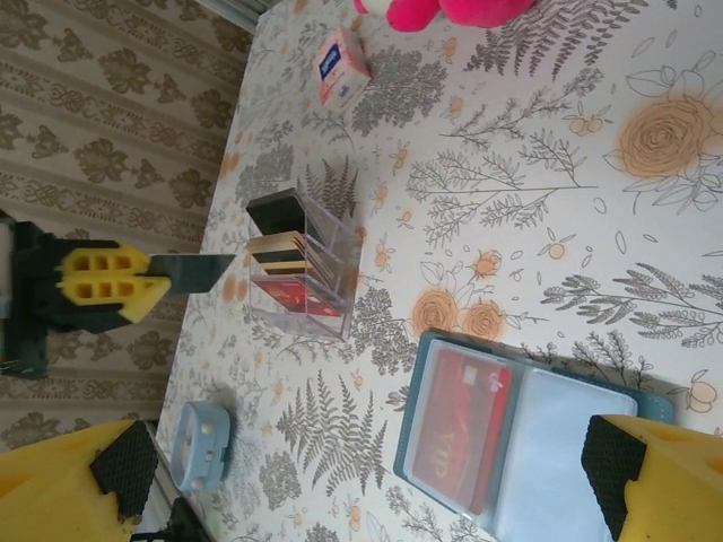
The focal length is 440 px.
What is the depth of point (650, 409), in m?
0.199
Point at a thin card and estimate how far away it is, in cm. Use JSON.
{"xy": [194, 269], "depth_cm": 30.8}
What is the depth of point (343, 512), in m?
0.348
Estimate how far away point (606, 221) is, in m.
0.240
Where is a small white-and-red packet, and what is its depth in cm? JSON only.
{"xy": [342, 68], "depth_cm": 42.6}
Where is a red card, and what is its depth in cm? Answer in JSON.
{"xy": [458, 427], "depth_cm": 27.2}
